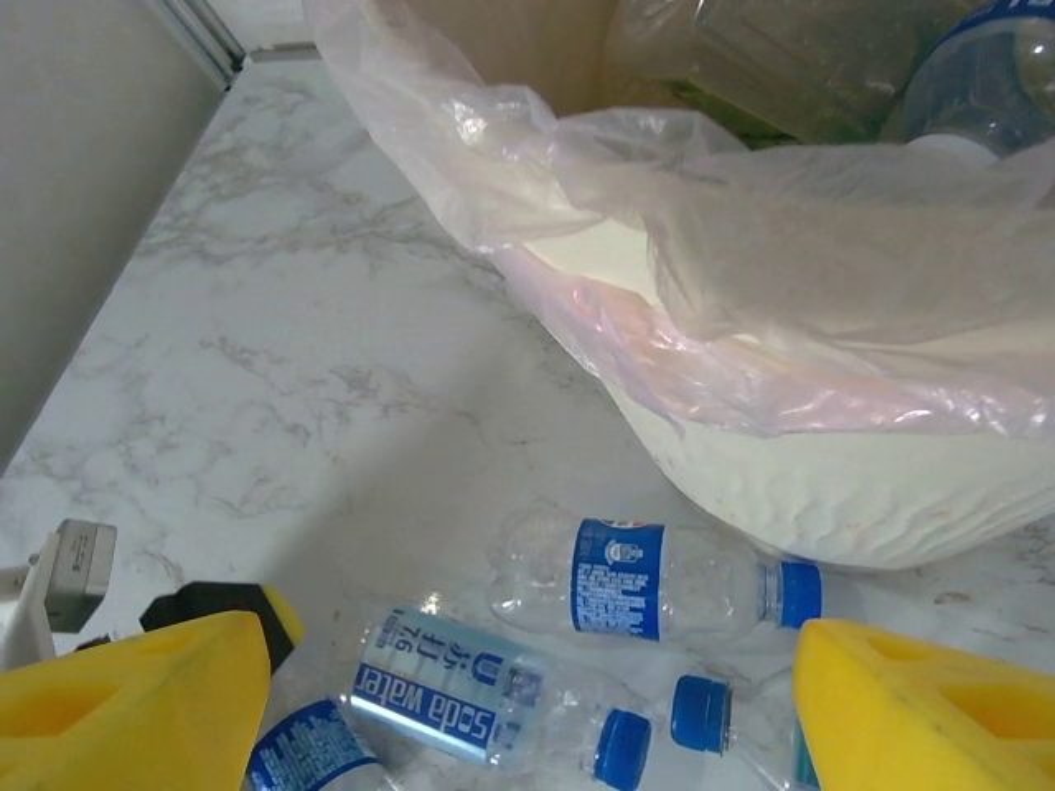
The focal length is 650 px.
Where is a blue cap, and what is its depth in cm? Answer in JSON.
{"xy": [620, 758], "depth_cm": 28.5}
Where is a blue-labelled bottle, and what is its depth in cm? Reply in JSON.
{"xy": [694, 589], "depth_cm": 29.4}
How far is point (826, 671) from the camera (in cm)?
8.4
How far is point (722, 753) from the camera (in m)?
0.281
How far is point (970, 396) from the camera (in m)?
0.083
